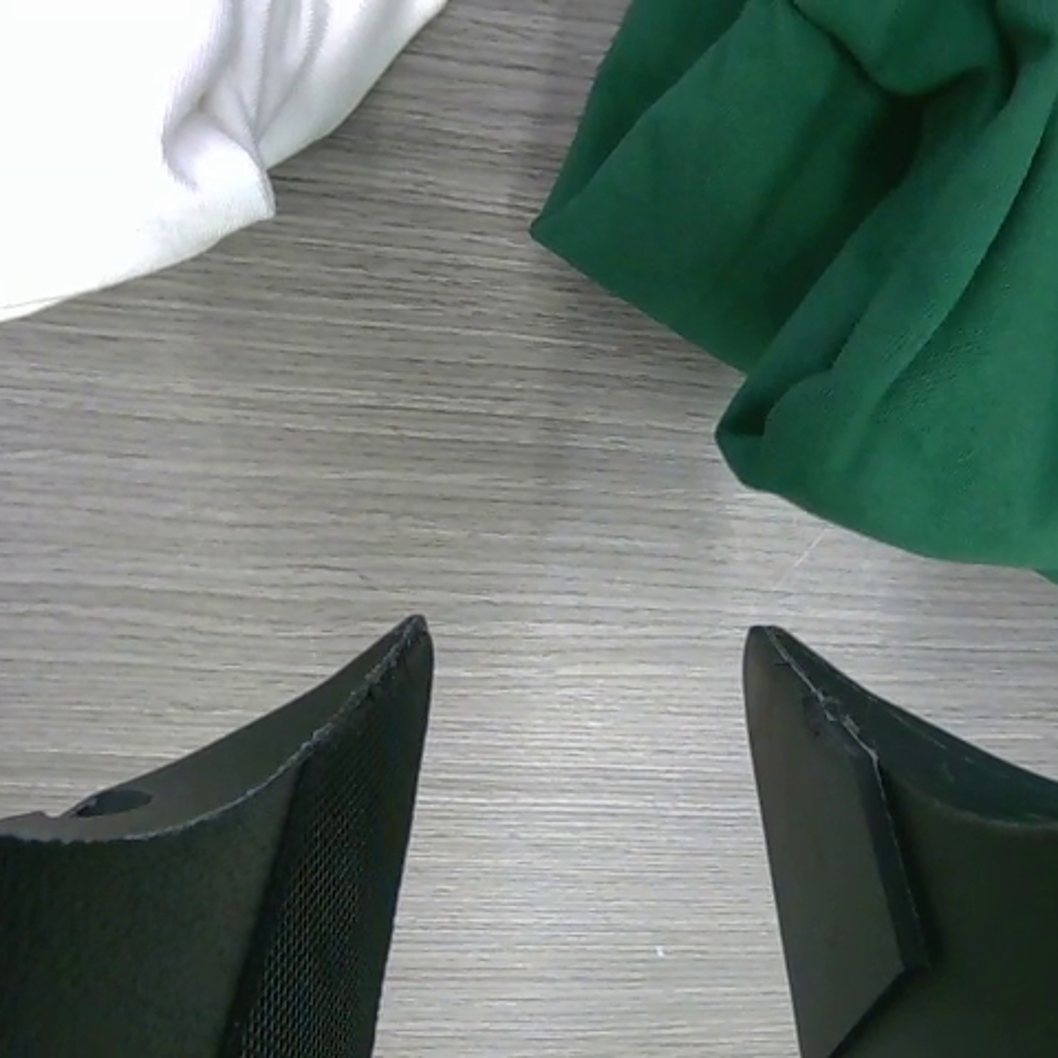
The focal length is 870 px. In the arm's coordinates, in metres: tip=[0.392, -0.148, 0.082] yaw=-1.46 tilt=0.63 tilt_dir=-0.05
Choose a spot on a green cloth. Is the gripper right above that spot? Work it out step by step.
Green cloth: pixel (1010, 287)
Spot straight below the gripper: (566, 539)
Gap right in the picture ~ 0.063 m
Gap up in the picture ~ 0.058 m
Picture right, in the arm's axes = (cos(yaw), sin(yaw)) = (cos(-1.46), sin(-1.46)) = (0.111, -0.994)
Picture up, in the arm's axes = (-sin(yaw), cos(yaw)) = (0.994, 0.111)
Move = gap right * picture right + gap up * picture up = 0.063 * (0.111, -0.994) + 0.058 * (0.994, 0.111) = (0.065, -0.056) m
Goal = tip + move = (0.392, -0.148) + (0.065, -0.056) = (0.457, -0.204) m
Distance to move = sqrt(0.065**2 + (-0.056)**2) = 0.086 m
Lined up (within 0.02 m)? 0.086 >= 0.02, so no
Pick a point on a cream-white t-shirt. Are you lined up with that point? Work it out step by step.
Cream-white t-shirt: pixel (62, 155)
Spot straight below the gripper: (566, 539)
Gap right in the picture ~ -0.090 m
Gap up in the picture ~ 0.080 m
Picture right, in the arm's axes = (cos(yaw), sin(yaw)) = (cos(-1.46), sin(-1.46)) = (0.111, -0.994)
Picture up, in the arm's axes = (-sin(yaw), cos(yaw)) = (0.994, 0.111)
Move = gap right * picture right + gap up * picture up = -0.090 * (0.111, -0.994) + 0.080 * (0.994, 0.111) = (0.070, 0.098) m
Goal = tip + move = (0.392, -0.148) + (0.070, 0.098) = (0.462, -0.050) m
Distance to move = sqrt(0.070**2 + 0.098**2) = 0.120 m
Lined up (within 0.02 m)? 0.120 >= 0.02, so no
